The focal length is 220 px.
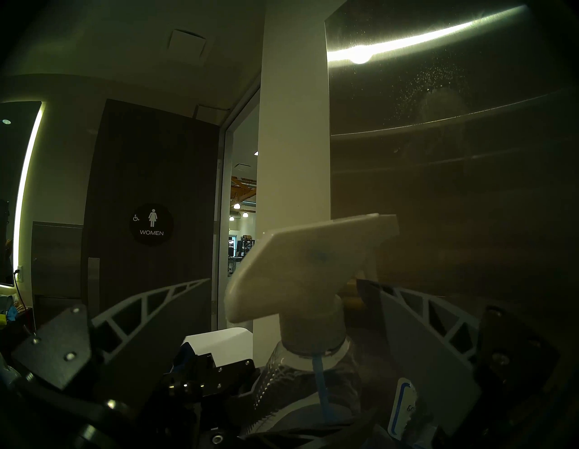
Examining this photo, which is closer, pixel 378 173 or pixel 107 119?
pixel 378 173

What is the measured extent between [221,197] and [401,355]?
6.237 ft

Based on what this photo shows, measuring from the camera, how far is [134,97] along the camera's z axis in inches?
63.71

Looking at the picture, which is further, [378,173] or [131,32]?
[131,32]

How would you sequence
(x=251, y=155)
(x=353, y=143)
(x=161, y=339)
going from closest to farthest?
1. (x=161, y=339)
2. (x=353, y=143)
3. (x=251, y=155)

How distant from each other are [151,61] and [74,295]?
1.802 meters

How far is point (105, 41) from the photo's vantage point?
112.9cm

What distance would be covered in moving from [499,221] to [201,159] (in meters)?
1.903

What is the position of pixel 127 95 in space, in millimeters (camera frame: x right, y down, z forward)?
(-1319, -1058, 1584)

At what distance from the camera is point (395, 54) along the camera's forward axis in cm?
16.9

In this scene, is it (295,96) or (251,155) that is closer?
(295,96)

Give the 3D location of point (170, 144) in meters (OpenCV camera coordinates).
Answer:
(-0.885, -0.601, 1.609)

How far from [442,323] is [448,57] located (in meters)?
0.183

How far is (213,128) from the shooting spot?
1.829 metres

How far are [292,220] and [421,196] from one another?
0.820 feet

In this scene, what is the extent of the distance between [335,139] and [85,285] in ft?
5.798

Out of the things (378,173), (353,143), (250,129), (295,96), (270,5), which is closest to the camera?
(378,173)

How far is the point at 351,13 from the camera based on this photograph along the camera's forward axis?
0.212 metres

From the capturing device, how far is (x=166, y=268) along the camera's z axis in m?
1.530

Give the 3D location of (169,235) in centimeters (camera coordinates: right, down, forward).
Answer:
(-85.5, 9.2, 156.1)

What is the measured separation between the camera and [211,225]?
176.3 centimetres

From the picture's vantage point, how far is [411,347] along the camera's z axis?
0.069 meters

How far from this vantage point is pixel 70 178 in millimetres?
1334
